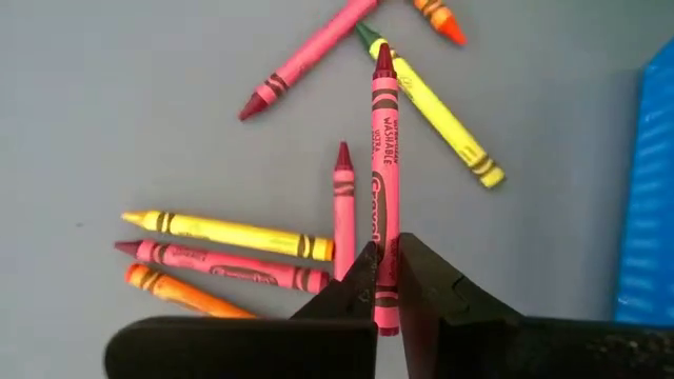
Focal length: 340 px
- The dark pink paper-wrapped crayon at (384,180) from pixel (387,39), distance (centimetres)? Just the number.
= 8.1
- When you look at this picture and think about how far things are from the camera, which would you say is nearer, the dark pink paper-wrapped crayon at (384,180) or pixel (339,225)?
= dark pink paper-wrapped crayon at (384,180)
- If I'm looking through this camera, how far away is pixel (292,140) (centimetres)? Just the number.
= 14.8
- the depth at pixel (451,70) (centimetres)? Just the number.
= 14.8
